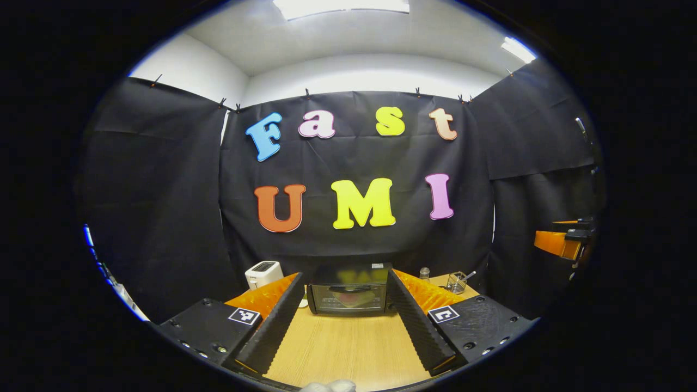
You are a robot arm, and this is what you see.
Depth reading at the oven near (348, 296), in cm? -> 51.6
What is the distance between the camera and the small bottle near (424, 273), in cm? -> 54.9
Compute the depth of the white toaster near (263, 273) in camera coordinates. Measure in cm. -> 62.3
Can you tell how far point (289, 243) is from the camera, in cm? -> 87.1
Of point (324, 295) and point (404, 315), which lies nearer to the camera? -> point (404, 315)
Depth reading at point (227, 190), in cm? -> 84.3
